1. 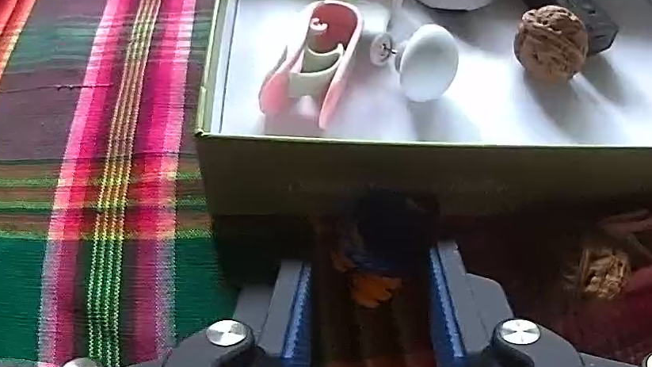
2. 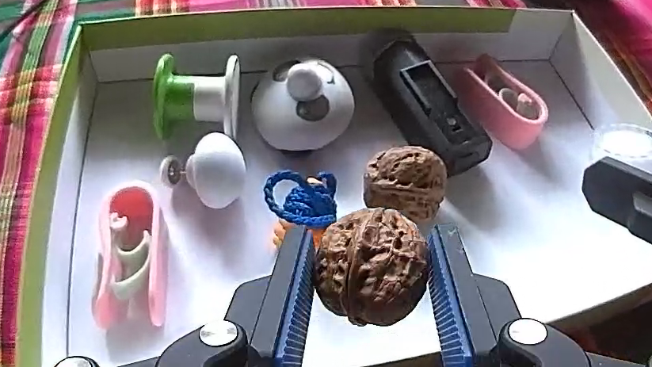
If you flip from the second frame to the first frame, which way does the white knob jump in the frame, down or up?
Up.
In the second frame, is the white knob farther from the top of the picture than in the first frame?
Yes.
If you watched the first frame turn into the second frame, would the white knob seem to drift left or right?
Left.
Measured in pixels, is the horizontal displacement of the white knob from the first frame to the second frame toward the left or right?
Left.
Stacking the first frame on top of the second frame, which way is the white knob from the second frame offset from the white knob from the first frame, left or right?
Left.
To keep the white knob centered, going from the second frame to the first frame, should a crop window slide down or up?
Up.
